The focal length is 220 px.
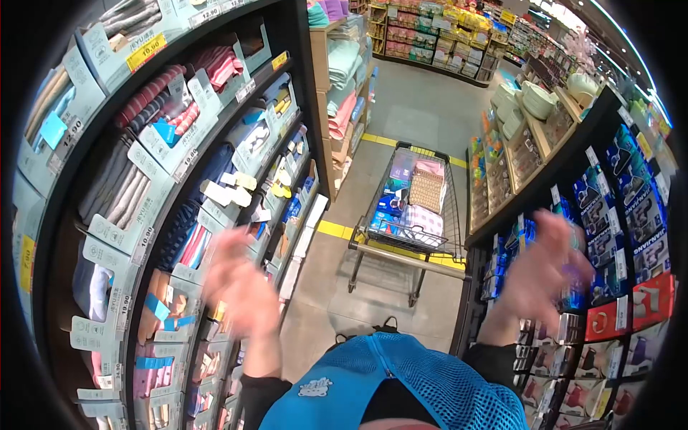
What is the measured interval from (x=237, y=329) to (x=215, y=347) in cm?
67.1

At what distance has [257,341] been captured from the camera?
288 millimetres

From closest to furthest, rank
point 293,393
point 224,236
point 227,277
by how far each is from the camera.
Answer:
point 227,277 → point 293,393 → point 224,236

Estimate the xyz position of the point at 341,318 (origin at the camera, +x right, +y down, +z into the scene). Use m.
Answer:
(-0.045, 0.678, 1.458)

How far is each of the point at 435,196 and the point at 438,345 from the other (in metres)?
1.054

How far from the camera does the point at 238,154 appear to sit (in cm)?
59.3

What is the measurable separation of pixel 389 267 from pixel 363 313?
395 mm

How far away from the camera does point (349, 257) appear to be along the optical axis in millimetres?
1704

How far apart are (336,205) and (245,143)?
121.3 cm

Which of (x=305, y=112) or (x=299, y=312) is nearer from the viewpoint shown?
(x=305, y=112)

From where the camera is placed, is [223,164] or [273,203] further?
[273,203]

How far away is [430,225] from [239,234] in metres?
0.867

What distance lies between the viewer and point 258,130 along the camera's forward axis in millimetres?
660

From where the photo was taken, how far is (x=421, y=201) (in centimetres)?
109.0

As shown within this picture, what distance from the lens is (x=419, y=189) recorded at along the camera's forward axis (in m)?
1.094

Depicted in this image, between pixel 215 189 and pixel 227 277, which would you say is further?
pixel 215 189

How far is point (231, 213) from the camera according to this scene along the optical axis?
0.624m

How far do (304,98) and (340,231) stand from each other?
105.9 cm

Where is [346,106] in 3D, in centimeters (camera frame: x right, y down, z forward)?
(-1.0, -66.1, 113.0)

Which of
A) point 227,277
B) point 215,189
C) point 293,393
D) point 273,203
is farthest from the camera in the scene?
point 273,203

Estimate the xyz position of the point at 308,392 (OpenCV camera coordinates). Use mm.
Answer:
(-57, 245, 245)

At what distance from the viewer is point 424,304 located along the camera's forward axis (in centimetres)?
148.0

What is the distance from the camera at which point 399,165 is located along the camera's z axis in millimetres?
1179
